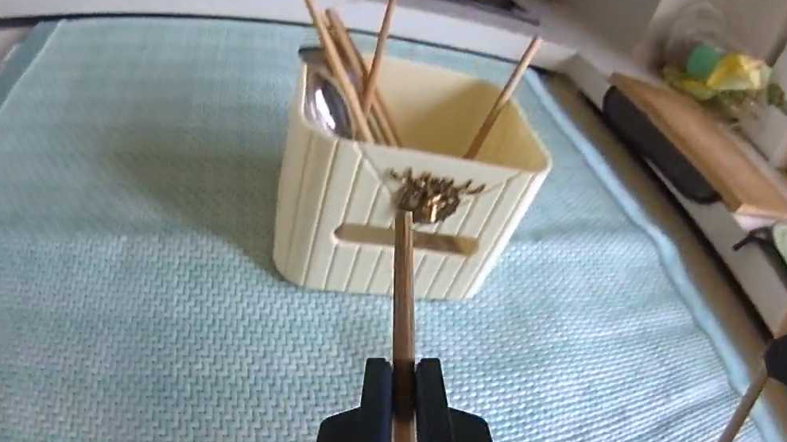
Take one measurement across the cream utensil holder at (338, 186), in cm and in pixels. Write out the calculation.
Physical size ≈ 15.7 cm
Edge pixels: (282, 166), (536, 193)
Size in the image = sqrt((536 - 282)^2 + (193 - 166)^2) = 255 px
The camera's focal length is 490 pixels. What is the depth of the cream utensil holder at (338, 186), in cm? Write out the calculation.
Distance from the camera = focal length * physical size / size in the image = 490 * 15.7 / 255 = 30.2 cm
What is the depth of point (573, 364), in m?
0.356
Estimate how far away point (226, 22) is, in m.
0.597
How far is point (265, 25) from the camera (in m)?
0.614
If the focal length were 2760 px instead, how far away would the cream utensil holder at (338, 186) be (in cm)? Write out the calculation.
Distance from the camera = focal length * physical size / size in the image = 2760 * 15.7 / 255 = 169.9 cm
